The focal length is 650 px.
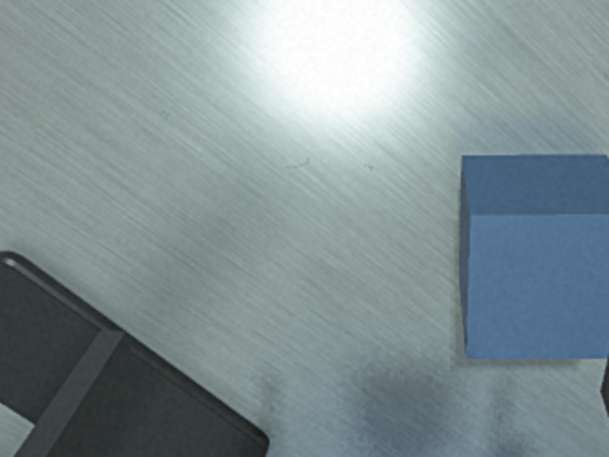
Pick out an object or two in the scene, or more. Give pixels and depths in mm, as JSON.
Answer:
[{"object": "cube", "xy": [547, 256], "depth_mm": 189}, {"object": "phone", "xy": [38, 345], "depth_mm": 294}]

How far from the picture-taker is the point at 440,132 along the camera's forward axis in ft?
0.760

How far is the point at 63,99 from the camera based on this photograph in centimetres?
25.1

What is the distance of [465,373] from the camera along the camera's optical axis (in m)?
0.277

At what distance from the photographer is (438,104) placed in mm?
227

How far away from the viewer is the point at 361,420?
29.7 cm

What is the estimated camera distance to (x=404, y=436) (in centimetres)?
29.8

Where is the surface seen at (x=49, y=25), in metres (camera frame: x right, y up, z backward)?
(-0.085, 0.069, -0.240)

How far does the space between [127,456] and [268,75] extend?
193 mm

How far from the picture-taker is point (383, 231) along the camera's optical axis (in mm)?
253

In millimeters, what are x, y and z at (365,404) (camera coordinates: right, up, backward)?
(28, -81, -293)

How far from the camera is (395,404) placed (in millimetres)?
290
